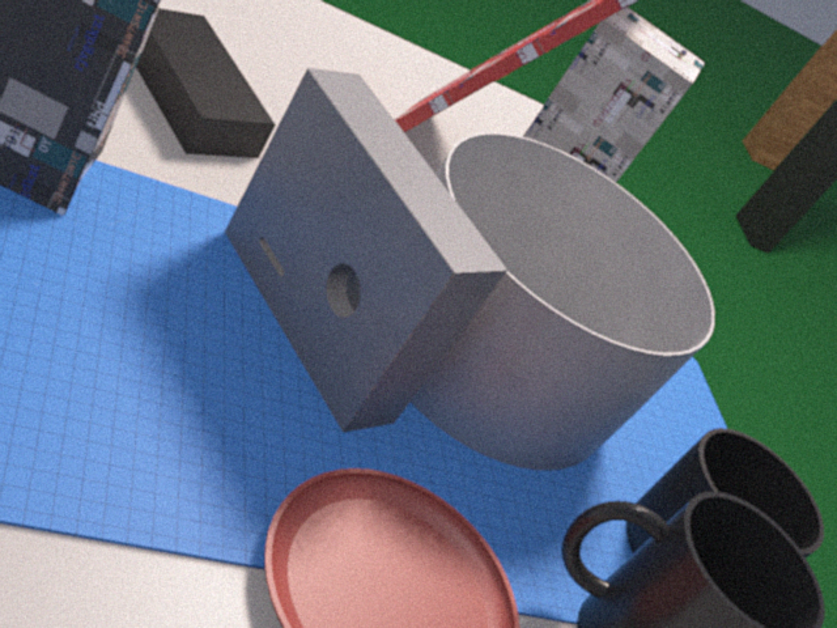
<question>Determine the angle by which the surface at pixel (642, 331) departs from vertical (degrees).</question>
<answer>about 2 deg</answer>
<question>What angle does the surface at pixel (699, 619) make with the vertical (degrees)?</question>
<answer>about 0 deg</answer>
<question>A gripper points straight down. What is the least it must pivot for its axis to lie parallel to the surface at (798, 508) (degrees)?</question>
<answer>about 0 deg</answer>
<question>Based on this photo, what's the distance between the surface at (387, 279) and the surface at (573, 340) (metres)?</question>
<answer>about 0.104 meters</answer>
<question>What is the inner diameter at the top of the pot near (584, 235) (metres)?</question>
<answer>about 0.185 meters</answer>
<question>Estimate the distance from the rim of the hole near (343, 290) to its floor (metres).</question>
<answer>about 0.014 meters</answer>
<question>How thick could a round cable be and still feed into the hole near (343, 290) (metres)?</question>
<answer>about 0.029 meters</answer>
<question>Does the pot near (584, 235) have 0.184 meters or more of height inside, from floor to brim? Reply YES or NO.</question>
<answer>NO</answer>
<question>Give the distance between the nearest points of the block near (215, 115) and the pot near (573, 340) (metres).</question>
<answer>about 0.118 meters</answer>
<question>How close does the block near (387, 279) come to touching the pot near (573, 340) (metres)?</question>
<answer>about 0.014 meters</answer>
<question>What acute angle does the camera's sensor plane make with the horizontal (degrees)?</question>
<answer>about 56 deg</answer>
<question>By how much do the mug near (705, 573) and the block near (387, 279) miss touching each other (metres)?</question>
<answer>about 0.108 meters</answer>
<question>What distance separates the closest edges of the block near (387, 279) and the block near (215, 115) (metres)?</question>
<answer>about 0.074 meters</answer>
